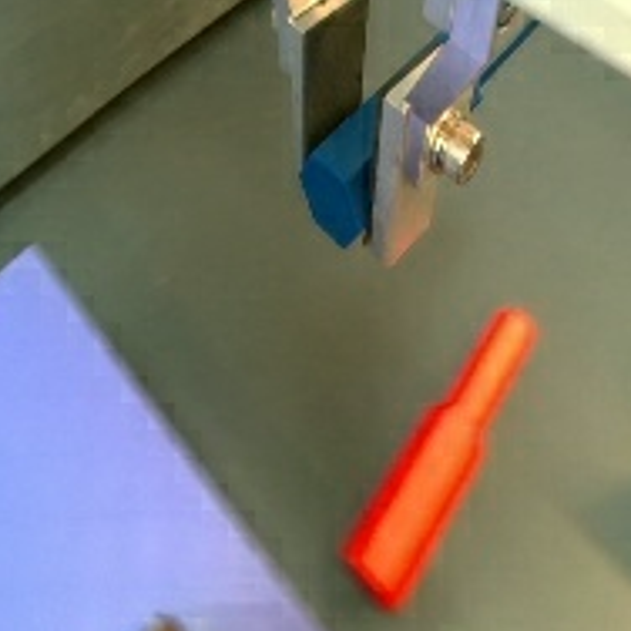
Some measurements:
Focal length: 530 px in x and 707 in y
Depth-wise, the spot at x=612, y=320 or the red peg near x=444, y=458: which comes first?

The red peg near x=444, y=458

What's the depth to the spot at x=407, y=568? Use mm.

172 millimetres

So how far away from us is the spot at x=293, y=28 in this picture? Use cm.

12.9 centimetres

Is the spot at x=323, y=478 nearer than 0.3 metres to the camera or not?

Yes

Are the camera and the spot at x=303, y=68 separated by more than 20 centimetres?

No

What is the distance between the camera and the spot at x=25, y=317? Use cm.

16.2 centimetres

